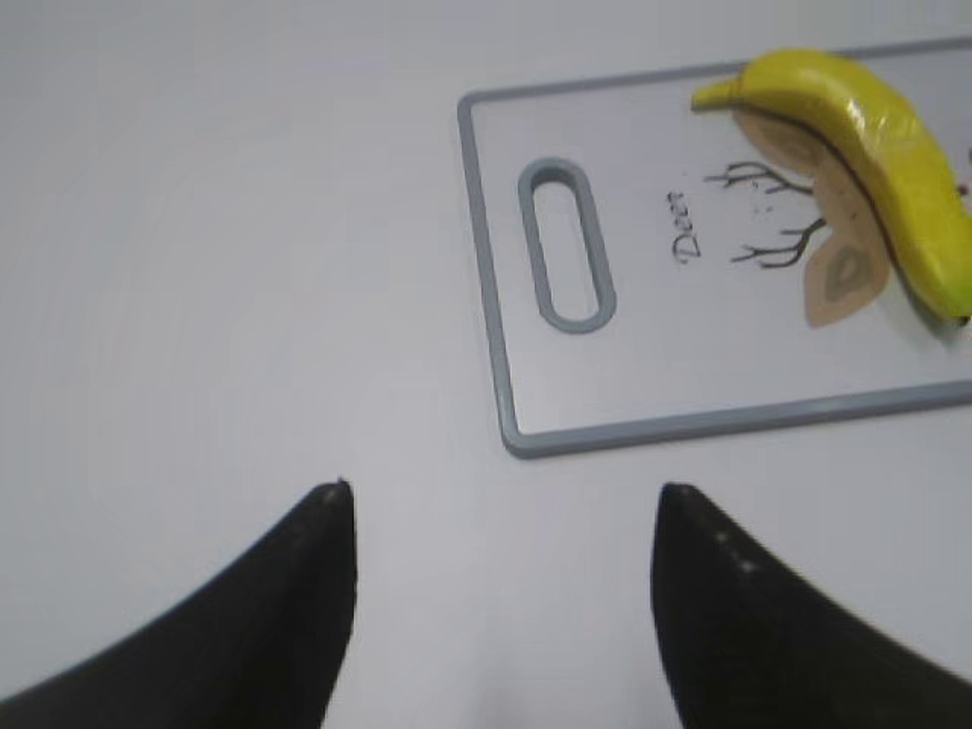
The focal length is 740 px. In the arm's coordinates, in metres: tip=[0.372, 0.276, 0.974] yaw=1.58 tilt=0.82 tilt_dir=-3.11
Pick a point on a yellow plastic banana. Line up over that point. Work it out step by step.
Yellow plastic banana: at (817, 90)
Where the gripper would land: (502, 651)
Offset right in the image: about 0.168 m
Offset up in the image: about 0.278 m
Image right, in the arm's axes = (cos(yaw), sin(yaw)) = (cos(1.58), sin(1.58)) = (-0.009, 1.000)
Image up, in the arm's axes = (-sin(yaw), cos(yaw)) = (-1.000, -0.009)
Move = offset right * image right + offset up * image up = 0.168 * (-0.009, 1.000) + 0.278 * (-1.000, -0.009) = (-0.280, 0.165) m
New position = tip + move = (0.372, 0.276) + (-0.280, 0.165) = (0.092, 0.441) m
Distance to move = sqrt((-0.280)^2 + 0.165^2) = 0.325 m
Lined up before the move (within 0.02 m)? 0.325 >= 0.02, so no
